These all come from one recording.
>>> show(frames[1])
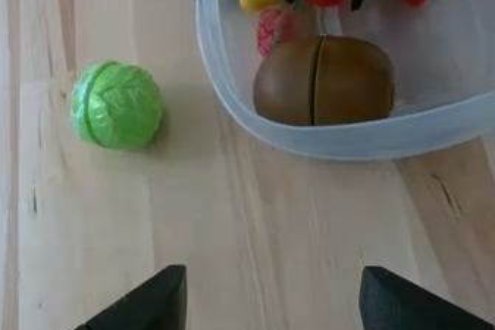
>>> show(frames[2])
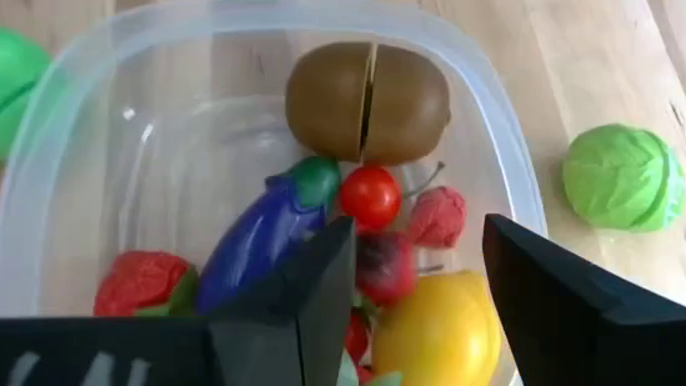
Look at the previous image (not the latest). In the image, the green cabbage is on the left.
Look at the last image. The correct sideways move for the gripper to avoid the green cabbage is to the left.
